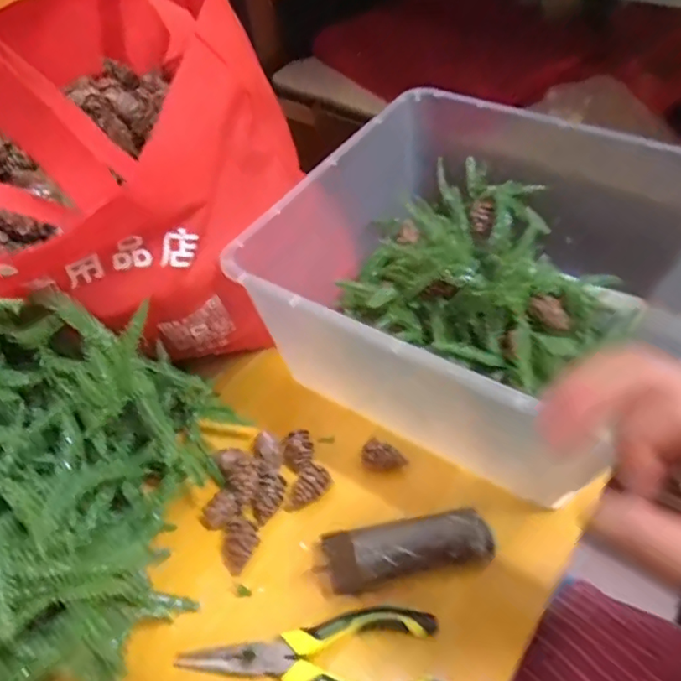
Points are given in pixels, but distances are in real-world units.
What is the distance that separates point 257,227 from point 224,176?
42 millimetres

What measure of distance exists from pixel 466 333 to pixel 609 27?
0.35m

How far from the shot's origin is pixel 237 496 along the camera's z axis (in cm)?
41.1

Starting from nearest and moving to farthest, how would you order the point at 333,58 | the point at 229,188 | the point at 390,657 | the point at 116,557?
1. the point at 116,557
2. the point at 390,657
3. the point at 229,188
4. the point at 333,58

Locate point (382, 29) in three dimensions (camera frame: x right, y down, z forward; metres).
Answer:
(0.051, -0.376, 0.686)

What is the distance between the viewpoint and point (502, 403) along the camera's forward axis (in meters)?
0.31

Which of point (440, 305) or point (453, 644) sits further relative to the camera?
point (440, 305)

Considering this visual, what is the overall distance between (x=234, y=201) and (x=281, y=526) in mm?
238

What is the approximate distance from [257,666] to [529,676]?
183 mm

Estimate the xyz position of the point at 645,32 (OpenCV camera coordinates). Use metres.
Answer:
(0.282, -0.285, 0.524)

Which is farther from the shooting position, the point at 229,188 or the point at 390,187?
the point at 390,187

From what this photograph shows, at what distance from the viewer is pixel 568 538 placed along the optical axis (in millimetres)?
411

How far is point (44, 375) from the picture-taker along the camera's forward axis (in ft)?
1.16

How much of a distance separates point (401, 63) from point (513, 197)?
0.28 metres

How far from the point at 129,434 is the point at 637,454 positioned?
0.33m

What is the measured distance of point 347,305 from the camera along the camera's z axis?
1.689 ft

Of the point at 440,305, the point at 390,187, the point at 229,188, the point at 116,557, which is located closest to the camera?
the point at 116,557

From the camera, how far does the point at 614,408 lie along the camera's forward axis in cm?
20.2

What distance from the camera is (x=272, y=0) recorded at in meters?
0.78

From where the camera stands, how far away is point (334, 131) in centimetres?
74.2

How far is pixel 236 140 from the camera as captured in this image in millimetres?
413

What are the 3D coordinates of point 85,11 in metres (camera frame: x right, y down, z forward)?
(-0.246, -0.317, 0.546)

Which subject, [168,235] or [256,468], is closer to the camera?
[168,235]
